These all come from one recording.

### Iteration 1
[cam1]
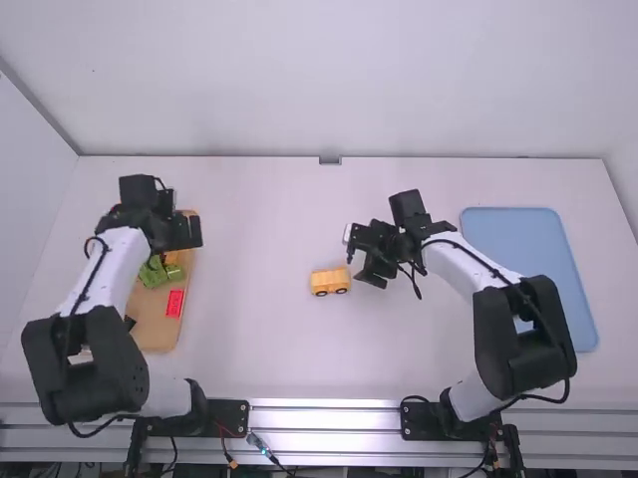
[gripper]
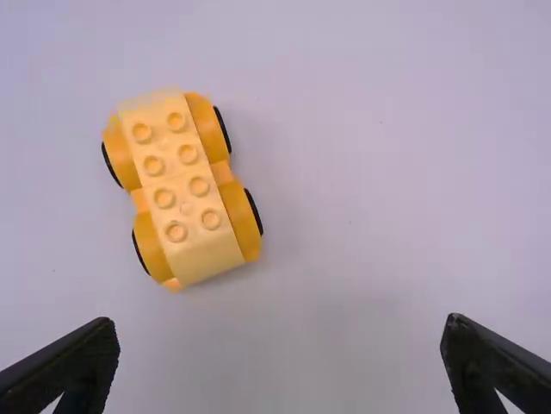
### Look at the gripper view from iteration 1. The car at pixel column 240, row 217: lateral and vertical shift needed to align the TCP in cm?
left by 1.8 and up by 0.0


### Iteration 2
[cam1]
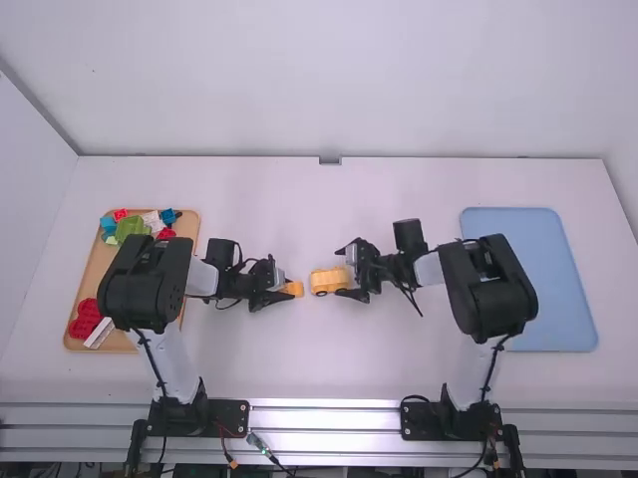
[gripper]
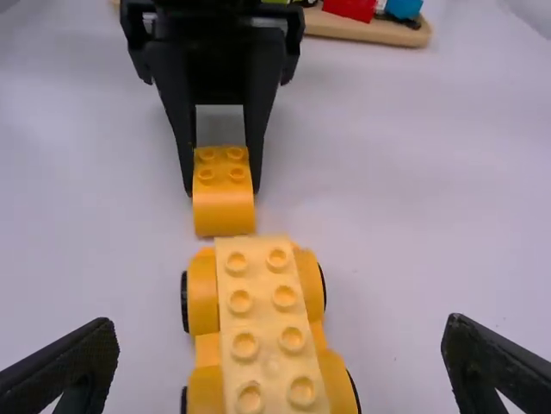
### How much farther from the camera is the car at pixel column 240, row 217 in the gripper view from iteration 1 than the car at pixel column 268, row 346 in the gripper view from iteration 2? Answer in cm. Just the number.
4.7

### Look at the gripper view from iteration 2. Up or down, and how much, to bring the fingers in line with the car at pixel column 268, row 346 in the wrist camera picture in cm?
down by 1.7

